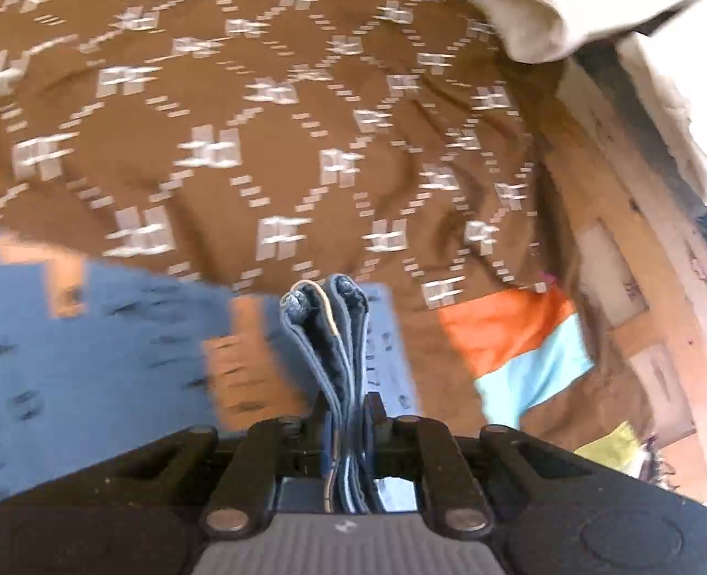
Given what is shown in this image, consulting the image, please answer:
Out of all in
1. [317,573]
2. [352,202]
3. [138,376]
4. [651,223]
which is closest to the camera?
[317,573]

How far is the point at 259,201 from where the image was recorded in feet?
0.77

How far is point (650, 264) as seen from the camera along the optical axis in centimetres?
42.7

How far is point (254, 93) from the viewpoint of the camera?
0.24 m

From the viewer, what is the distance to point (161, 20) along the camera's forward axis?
0.24 meters

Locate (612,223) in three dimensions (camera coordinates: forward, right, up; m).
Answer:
(0.461, 0.347, 0.088)

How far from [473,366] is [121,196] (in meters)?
0.28

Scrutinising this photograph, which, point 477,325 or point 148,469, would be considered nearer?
point 148,469

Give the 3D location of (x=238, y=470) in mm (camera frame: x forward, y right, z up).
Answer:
(75, -24, -37)

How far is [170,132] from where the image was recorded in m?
0.20

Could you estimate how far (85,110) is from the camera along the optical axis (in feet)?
0.57

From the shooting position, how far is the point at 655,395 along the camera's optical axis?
1.453ft

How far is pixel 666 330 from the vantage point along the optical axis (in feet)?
1.35

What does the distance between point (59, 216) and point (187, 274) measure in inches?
3.03

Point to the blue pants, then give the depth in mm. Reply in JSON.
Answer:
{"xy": [348, 361], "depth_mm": 134}

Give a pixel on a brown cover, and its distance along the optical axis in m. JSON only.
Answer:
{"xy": [234, 103], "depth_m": 0.229}

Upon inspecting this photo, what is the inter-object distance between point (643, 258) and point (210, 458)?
1.796 feet

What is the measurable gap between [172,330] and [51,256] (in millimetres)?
70

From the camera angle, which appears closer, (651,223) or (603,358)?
(603,358)
